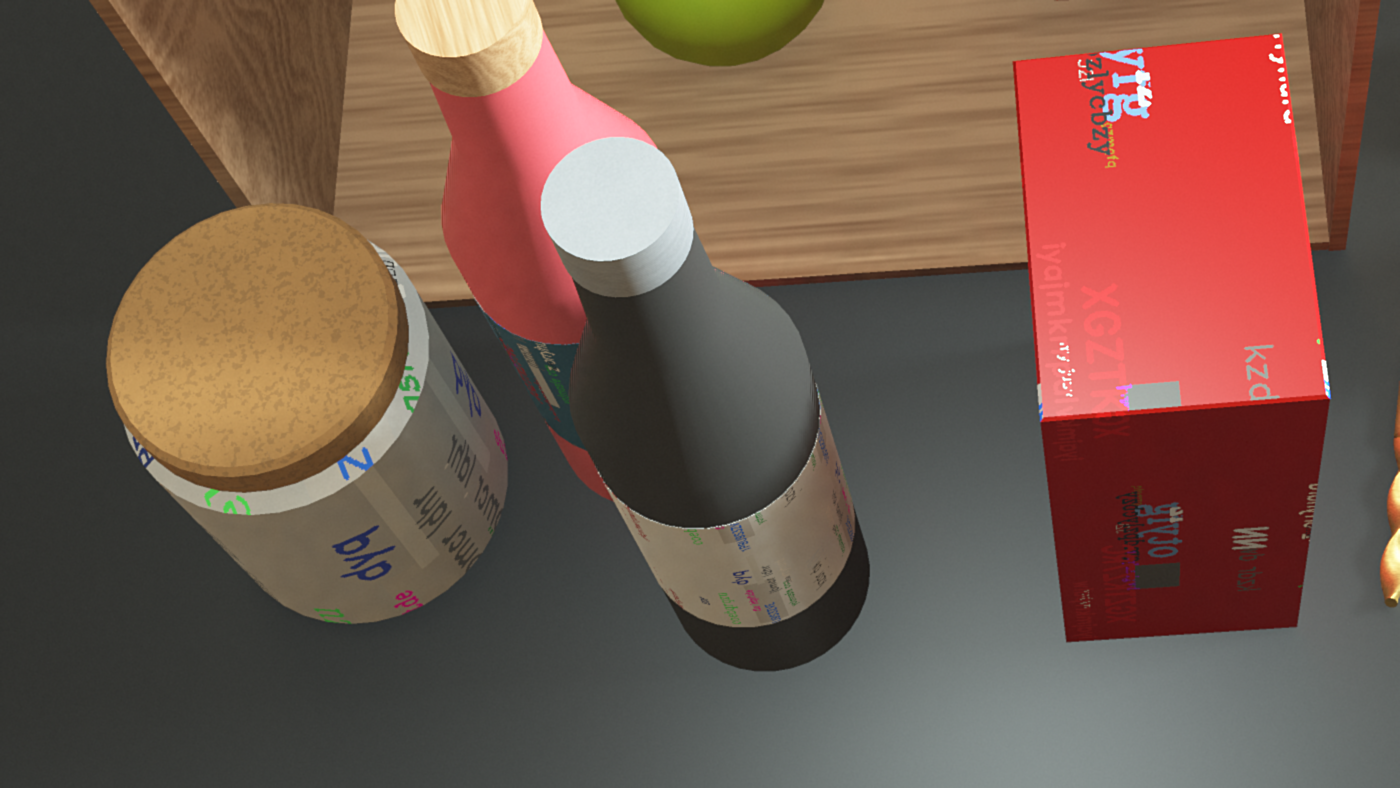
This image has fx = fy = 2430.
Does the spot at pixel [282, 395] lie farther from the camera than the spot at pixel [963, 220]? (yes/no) No.
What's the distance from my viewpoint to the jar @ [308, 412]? 64.0 cm.
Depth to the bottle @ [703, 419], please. 56.9 cm.
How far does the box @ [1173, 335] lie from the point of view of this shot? 55.9 cm.
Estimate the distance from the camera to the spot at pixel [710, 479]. 58.3 cm.
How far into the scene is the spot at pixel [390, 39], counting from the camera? 82.1 cm.
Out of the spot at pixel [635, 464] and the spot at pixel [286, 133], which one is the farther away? The spot at pixel [286, 133].
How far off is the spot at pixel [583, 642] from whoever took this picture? 72.3 cm.
